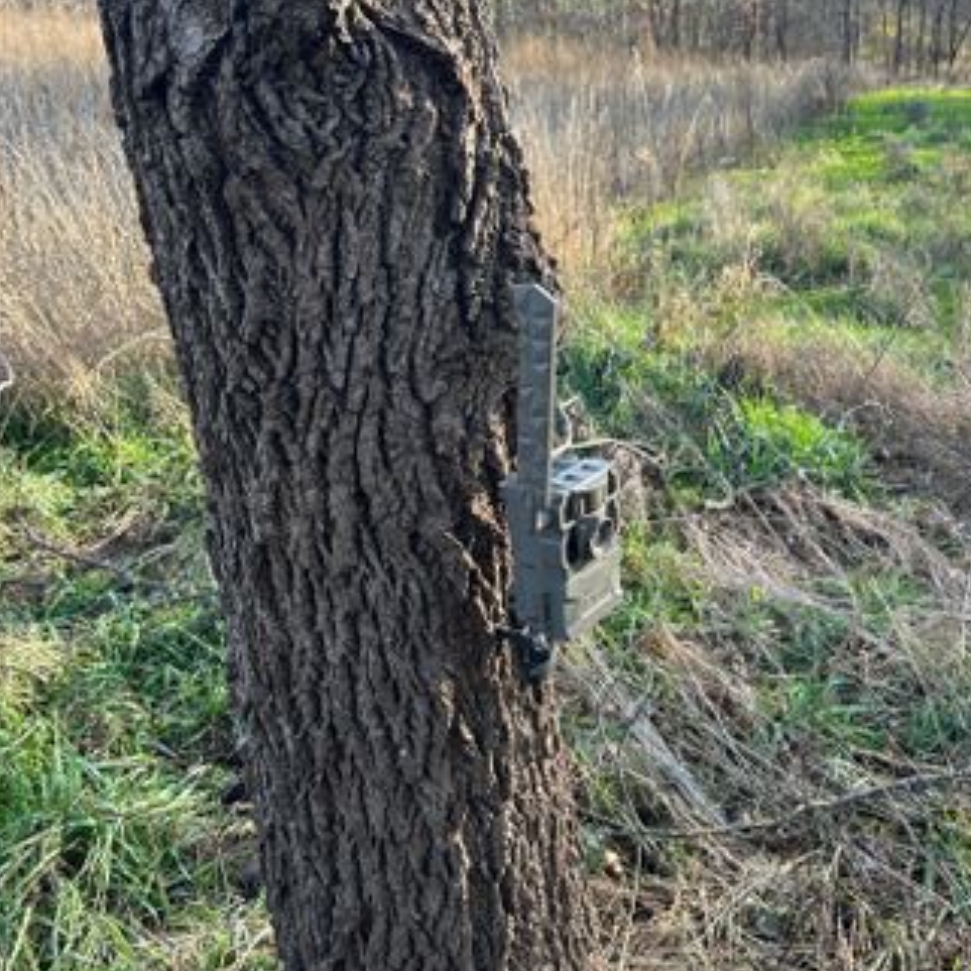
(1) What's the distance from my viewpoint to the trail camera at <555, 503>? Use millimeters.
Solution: 735
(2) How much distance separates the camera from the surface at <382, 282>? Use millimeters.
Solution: 727
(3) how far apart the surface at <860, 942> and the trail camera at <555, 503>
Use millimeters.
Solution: 532
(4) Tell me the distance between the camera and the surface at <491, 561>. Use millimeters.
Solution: 764
